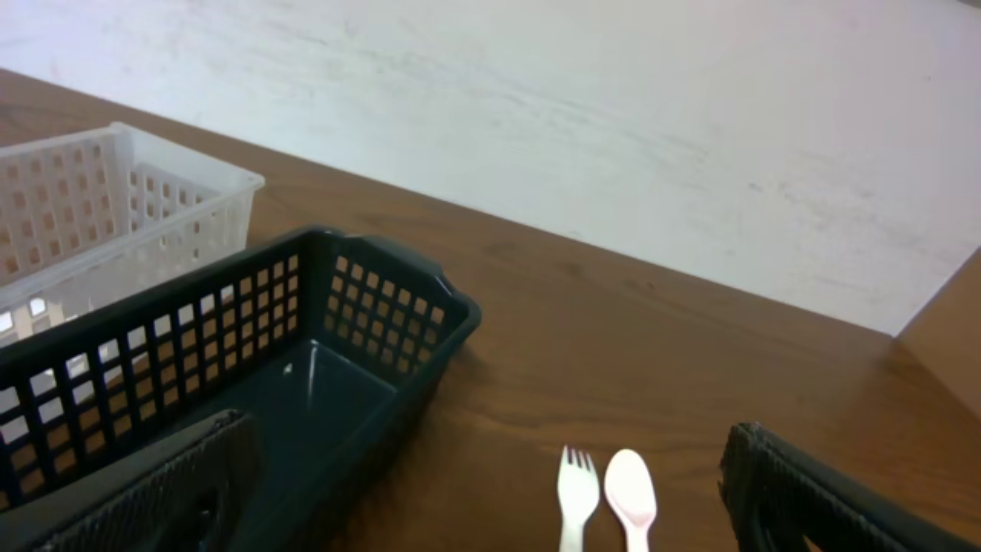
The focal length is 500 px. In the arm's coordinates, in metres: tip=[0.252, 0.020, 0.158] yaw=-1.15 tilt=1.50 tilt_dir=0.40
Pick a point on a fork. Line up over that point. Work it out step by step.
Fork: pixel (577, 486)
Spot straight below the gripper: below the image
Error right in the image ≈ 0.095 m
Error up in the image ≈ 0.139 m
Image right, in the arm's axes = (cos(yaw), sin(yaw)) = (cos(-1.15), sin(-1.15)) = (0.408, -0.913)
Image up, in the arm's axes = (-sin(yaw), cos(yaw)) = (0.913, 0.408)
Move = error right * image right + error up * image up = 0.095 * (0.408, -0.913) + 0.139 * (0.913, 0.408) = (0.166, -0.030) m
New position = tip + move = (0.252, 0.020) + (0.166, -0.030) = (0.418, -0.010) m
Distance to move = sqrt(0.166^2 + (-0.030)^2) = 0.169 m
Lined up before the move (within 0.02 m)? 0.169 >= 0.02, so no
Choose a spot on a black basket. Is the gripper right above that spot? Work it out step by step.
Black basket: pixel (307, 353)
Spot straight below the gripper: below the image
Error right in the image ≈ -0.090 m
Error up in the image ≈ 0.203 m
Image right, in the arm's axes = (cos(yaw), sin(yaw)) = (cos(-1.15), sin(-1.15)) = (0.408, -0.913)
Image up, in the arm's axes = (-sin(yaw), cos(yaw)) = (0.913, 0.408)
Move = error right * image right + error up * image up = -0.090 * (0.408, -0.913) + 0.203 * (0.913, 0.408) = (0.149, 0.165) m
New position = tip + move = (0.252, 0.020) + (0.149, 0.165) = (0.401, 0.185) m
Distance to move = sqrt(0.149^2 + 0.165^2) = 0.222 m
Lined up (within 0.02 m)? 0.222 >= 0.02, so no
